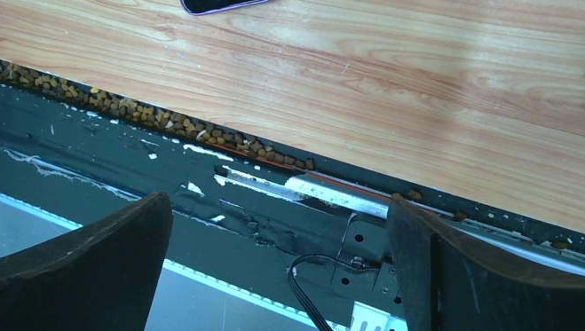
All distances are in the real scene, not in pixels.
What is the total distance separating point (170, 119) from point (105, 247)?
0.228m

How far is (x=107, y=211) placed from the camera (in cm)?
34.7

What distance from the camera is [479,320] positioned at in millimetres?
73

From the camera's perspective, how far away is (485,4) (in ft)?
0.673

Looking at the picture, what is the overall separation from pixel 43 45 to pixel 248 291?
266mm

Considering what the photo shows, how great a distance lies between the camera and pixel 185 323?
0.372 meters

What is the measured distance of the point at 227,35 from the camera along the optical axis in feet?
0.838

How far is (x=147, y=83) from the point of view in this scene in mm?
288

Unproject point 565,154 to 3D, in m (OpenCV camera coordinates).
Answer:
(0.159, -0.006, 0.220)

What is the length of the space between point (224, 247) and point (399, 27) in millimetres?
217

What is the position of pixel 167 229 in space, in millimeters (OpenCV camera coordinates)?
(-47, 24, 145)

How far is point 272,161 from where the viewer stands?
293 mm

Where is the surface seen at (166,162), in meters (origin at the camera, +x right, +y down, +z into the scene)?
(-0.103, -0.002, 0.312)

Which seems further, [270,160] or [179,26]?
[270,160]

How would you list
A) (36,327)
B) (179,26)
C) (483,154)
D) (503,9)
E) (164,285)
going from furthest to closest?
(164,285)
(179,26)
(483,154)
(503,9)
(36,327)

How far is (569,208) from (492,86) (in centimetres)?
9.0

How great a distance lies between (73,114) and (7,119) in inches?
3.15

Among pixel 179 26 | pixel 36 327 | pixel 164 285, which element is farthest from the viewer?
pixel 164 285

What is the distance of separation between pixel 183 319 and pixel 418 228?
1.072 feet

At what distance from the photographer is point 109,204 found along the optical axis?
0.344 m

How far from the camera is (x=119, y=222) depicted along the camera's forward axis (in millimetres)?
109

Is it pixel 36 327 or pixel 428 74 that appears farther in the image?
pixel 428 74

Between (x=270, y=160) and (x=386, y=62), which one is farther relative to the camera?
(x=270, y=160)
